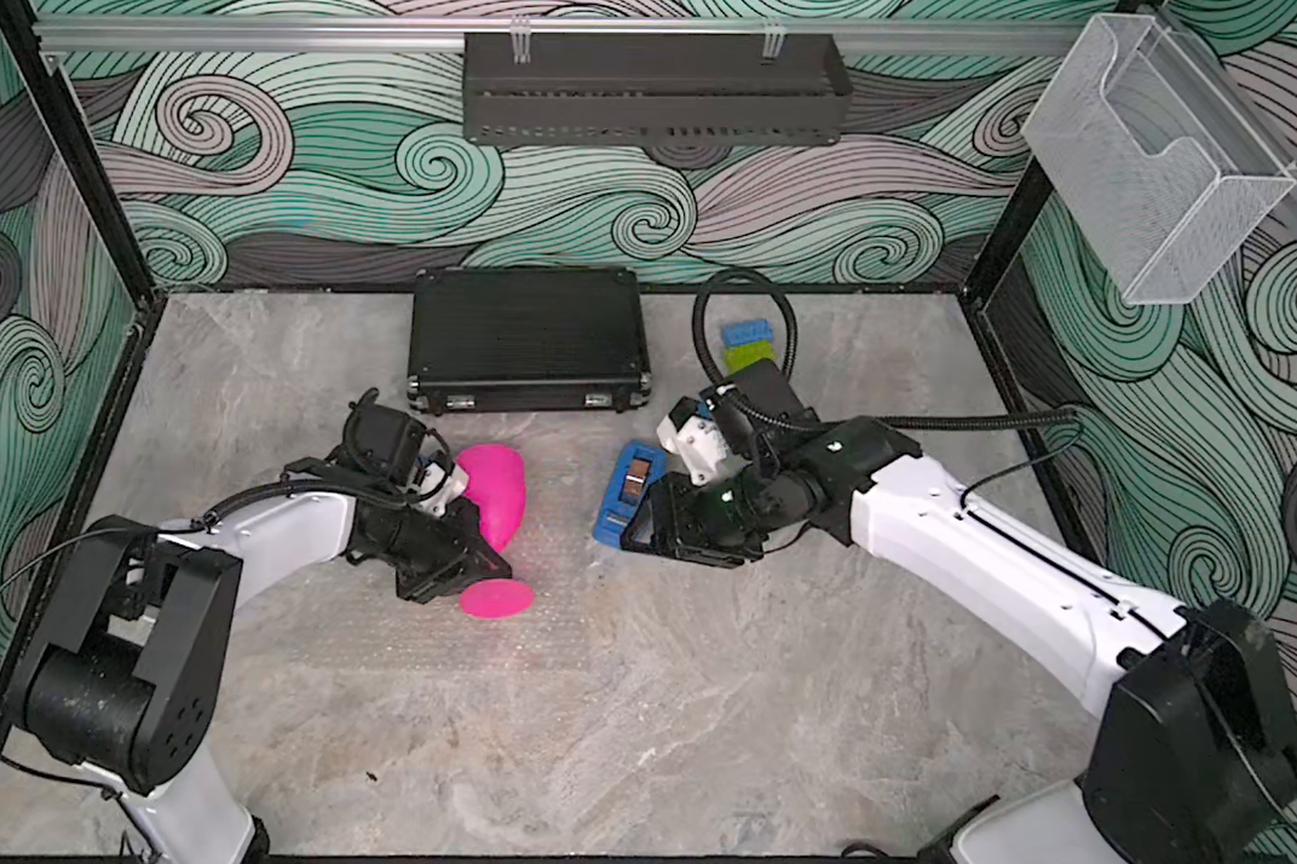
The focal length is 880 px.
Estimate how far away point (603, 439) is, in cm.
107.7
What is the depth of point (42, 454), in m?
1.034
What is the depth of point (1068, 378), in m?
1.088
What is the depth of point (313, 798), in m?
0.815
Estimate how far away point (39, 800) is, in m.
0.812
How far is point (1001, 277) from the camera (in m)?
1.230
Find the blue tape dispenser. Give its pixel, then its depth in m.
(640, 465), 0.996 m
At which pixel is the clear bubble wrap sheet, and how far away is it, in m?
(362, 648), 0.896 m
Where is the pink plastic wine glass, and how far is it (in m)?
(496, 476), 0.934 m
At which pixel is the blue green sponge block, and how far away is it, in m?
(745, 345), 1.152 m
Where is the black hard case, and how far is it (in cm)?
(564, 317), 116.9 cm
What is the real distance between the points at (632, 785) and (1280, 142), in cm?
82.0
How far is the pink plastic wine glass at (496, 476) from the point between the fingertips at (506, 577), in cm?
10.7
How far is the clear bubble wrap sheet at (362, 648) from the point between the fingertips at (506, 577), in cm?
16.4
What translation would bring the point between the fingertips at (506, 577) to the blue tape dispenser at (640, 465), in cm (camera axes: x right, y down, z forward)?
15.0, -10.2, 10.5
